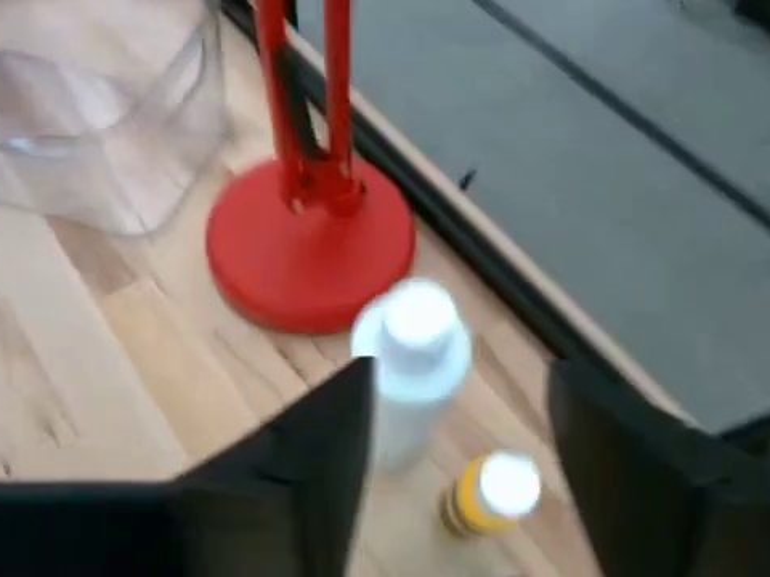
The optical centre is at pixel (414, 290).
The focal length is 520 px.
Input: Give the tall white bottle's coordinates in the camera frame, in centimeters, with axes x right, y down, z forward.
Output: (-0.1, 1.6, 19.2)
